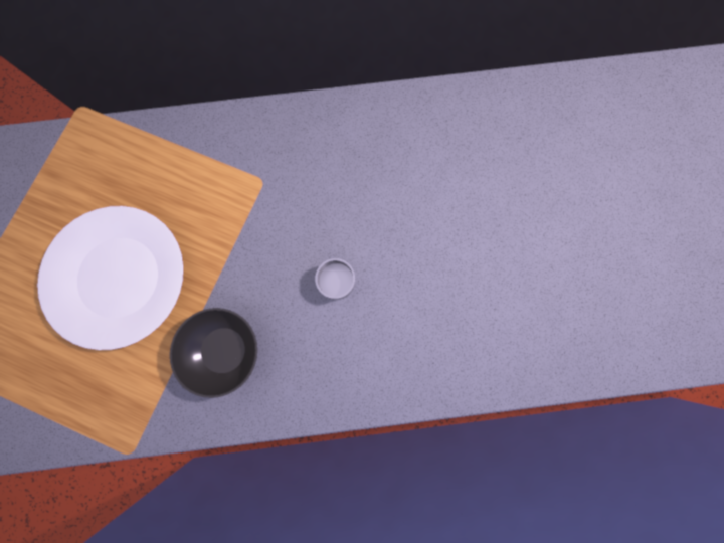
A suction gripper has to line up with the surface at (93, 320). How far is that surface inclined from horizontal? 20°
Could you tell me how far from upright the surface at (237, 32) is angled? 0°
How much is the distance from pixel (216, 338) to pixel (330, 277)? 19 centimetres
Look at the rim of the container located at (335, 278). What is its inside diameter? 5 centimetres
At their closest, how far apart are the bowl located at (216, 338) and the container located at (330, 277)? 11 centimetres
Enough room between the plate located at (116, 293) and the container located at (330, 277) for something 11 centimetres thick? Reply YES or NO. YES
